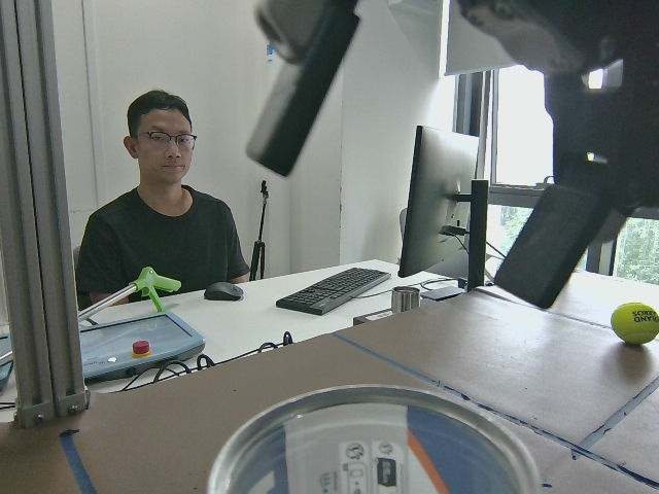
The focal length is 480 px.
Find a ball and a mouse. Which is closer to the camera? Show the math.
Ball: at (634, 319), depth ≈ 73.5 cm
Mouse: at (222, 290), depth ≈ 129.6 cm
Compare the depths: 73.5 < 129.6
Closer to the camera: ball
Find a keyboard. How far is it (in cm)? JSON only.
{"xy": [335, 290], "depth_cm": 134.0}
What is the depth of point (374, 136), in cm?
251.4
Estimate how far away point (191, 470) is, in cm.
44.0
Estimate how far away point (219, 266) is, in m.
1.479
